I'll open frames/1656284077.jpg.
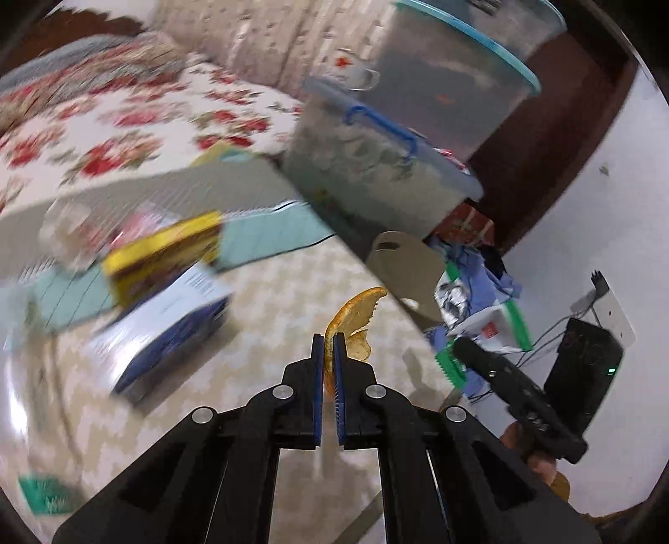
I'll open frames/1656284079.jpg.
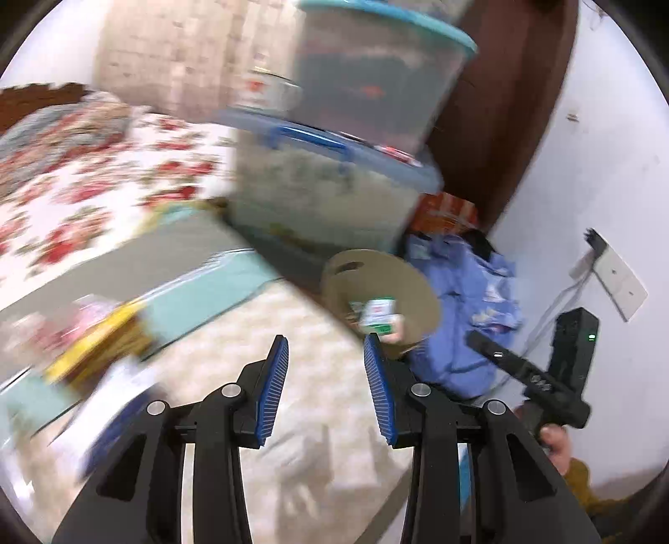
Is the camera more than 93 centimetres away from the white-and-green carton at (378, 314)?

No.

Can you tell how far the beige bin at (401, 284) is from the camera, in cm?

About 49.8 centimetres.

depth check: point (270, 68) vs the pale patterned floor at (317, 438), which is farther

Point (270, 68).

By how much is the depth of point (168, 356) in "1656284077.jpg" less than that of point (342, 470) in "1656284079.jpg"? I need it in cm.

4.6 centimetres.

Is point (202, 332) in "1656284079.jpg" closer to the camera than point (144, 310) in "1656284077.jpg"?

No.

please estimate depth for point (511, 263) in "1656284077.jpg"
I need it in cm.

About 98.4 centimetres.

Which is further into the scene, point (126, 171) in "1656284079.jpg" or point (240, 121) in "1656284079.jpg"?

Point (126, 171) in "1656284079.jpg".

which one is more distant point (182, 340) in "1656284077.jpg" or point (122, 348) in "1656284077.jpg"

Point (182, 340) in "1656284077.jpg".

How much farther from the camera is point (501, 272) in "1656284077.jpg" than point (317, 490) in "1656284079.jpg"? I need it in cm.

71.8 centimetres.

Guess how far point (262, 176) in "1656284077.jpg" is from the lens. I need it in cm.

About 40.8 centimetres.

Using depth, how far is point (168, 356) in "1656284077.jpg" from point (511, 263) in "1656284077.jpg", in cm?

About 129.2 centimetres.

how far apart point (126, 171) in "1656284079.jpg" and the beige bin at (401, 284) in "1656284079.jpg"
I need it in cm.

About 93.5 centimetres.

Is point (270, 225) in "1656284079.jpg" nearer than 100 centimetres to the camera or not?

Yes.

